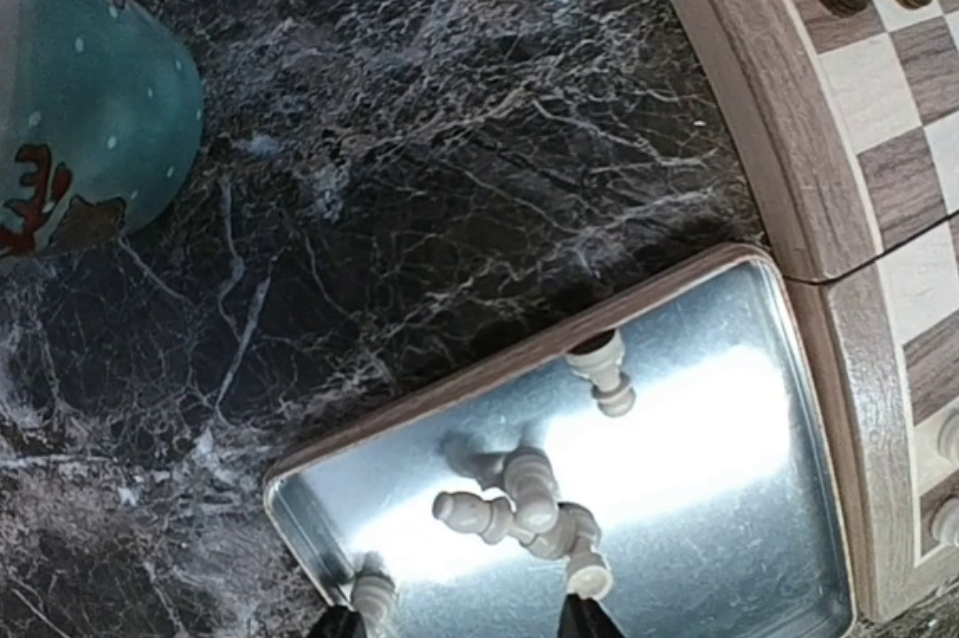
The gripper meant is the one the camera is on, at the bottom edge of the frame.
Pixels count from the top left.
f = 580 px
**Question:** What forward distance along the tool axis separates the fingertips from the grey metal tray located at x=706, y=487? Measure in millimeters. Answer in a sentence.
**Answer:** The gripper's remaining advance to be level with the grey metal tray located at x=706, y=487 is 73 millimeters.

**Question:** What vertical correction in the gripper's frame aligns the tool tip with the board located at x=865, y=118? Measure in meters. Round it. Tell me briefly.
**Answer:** The gripper should go 0.09 meters up.

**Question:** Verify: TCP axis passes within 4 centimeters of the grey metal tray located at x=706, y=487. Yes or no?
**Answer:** no

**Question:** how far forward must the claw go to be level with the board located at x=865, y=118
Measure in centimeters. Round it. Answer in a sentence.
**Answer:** In the gripper's forward direction, the gap from the tips to the board located at x=865, y=118 measures 8 centimeters.

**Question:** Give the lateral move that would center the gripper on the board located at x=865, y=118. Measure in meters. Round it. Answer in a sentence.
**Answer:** The arm's lateral step to align the jaws with the board located at x=865, y=118 is 0.11 meters to the right.

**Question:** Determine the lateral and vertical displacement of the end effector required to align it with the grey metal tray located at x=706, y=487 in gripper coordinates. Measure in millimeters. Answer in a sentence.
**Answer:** Move the gripper 81 millimeters to the right and 32 millimeters down.

